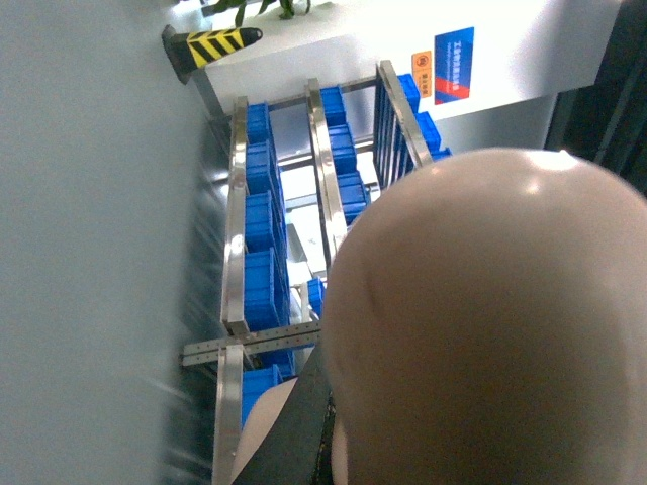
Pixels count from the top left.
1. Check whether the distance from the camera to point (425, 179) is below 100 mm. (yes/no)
yes
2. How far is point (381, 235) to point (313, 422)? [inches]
1.5 in
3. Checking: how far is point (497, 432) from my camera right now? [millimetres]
54 mm
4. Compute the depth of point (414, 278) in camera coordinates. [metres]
0.057 m
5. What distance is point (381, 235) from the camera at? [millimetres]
61 mm
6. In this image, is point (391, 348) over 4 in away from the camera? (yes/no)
no
